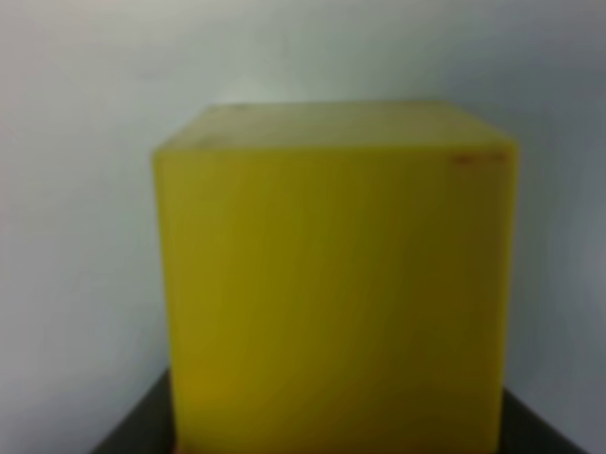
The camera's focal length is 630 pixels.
[request] Find the depth of pixel (x=188, y=422).
A: 4 cm
B: 20 cm
C: 9 cm
D: 42 cm
[reply] C
[request] What's the as-the-crow-flies distance from pixel (x=188, y=422) to pixel (x=341, y=208)? A rough figure will do.
[reply] 4 cm
[request] Please tell me the depth of pixel (x=596, y=412) as seen from the camera.
A: 10 cm
B: 20 cm
[reply] A
